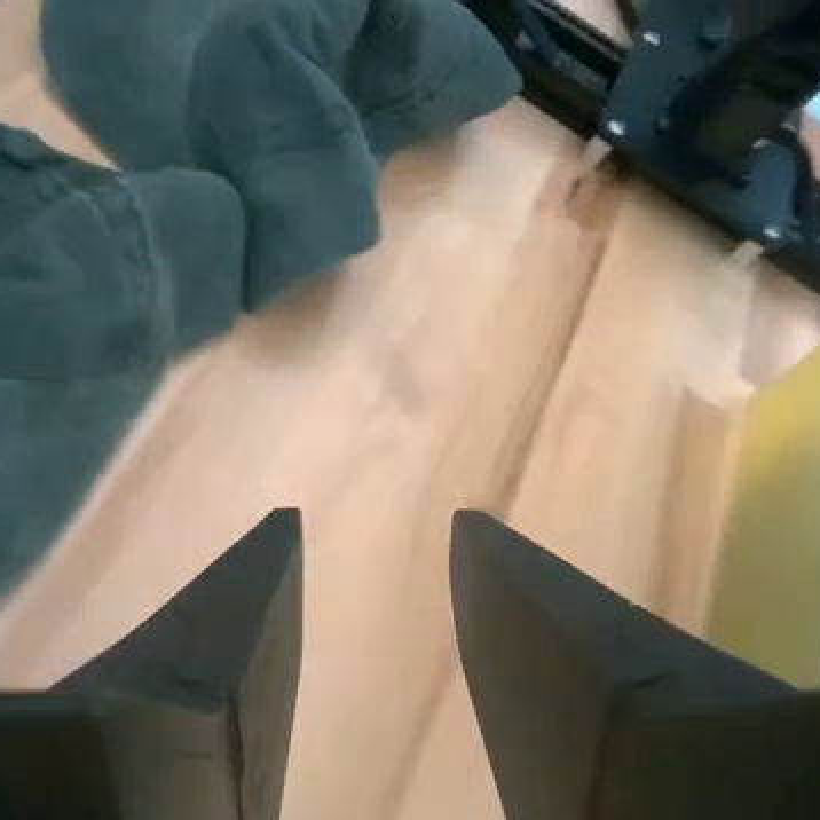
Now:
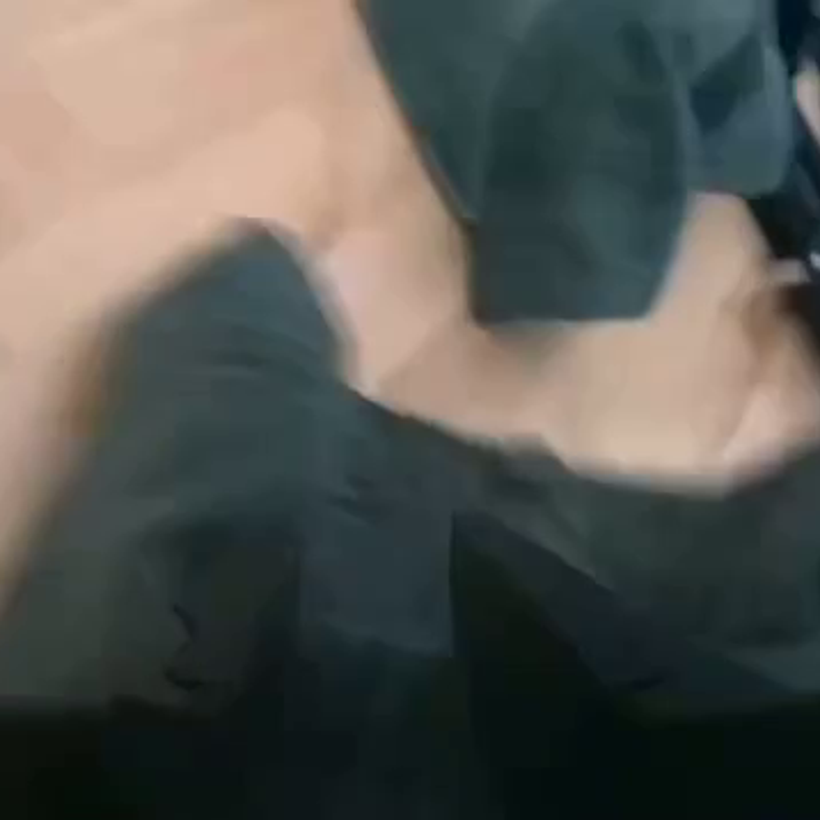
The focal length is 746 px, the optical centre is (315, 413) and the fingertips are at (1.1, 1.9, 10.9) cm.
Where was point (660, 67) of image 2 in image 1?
[275, 48]
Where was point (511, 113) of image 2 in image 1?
[198, 129]
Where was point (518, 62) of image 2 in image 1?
[187, 90]
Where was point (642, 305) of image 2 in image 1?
[371, 238]
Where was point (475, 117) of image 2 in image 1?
[174, 144]
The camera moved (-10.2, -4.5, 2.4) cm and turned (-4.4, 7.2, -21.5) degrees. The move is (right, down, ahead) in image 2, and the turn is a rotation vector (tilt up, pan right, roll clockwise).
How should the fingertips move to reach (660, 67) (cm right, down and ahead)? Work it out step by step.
In image 1: (275, 48)
Lens distortion: small
Corrected for the turn = (275, 48) rotated by (4.4, -7.2, 21.5) degrees = (333, -32)
Disparity in x = 333 − 660 = -327 px
Pixels from centre = 333 − 315 = 18 px
Depth = (focal length × move right − pixels from centre × move ahead) ÷ disparity = (746 × (-10.2) − 18 × 2.4) ÷ (-327) = (-7609.2 − 43.2) ÷ (-327) = -7652.4 ÷ (-327) = 23.4 cm
Right of the camera ≈ 11.0 cm
Down from the camera ≈ -11.0 cm
From the fingertips = (right, down, depth) − fingertips = (11.0, -11.0, 23.4) − (1.1, 1.9, 10.9) = (9.9, -12.9, 12.5) cm
Between the fingers? no
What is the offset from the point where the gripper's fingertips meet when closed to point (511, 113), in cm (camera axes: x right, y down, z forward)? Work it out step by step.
In image 1: (198, 129)
Lens distortion: small
Corrected for the turn = (198, 129) rotated by (4.4, -7.2, 21.5) degrees = (227, 14)
Disparity in x = 227 − 511 = -284 px
Pixels from centre = 227 − 315 = -88 px
Depth = (focal length × move right − pixels from centre × move ahead) ÷ disparity = (746 × (-10.2) − (-88) × 2.4) ÷ (-284) = (-7609.2 − (-211.2)) ÷ (-284) = -7398 ÷ (-284) = 26.0 cm
Right of the camera = (x − centre x) × depth ÷ focal length = (511 − 315) × 26.0 ÷ 746 = 6.8 cm
Down from the camera = (y − centre y) × depth ÷ focal length = (113 − 413) × 26.0 ÷ 746 = -10.5 cm
From the fingertips = (right, down, depth) − fingertips = (6.8, -10.5, 26.0) − (1.1, 1.9, 10.9) = (5.7, -12.4, 15.1) cm
Between the fingers? no
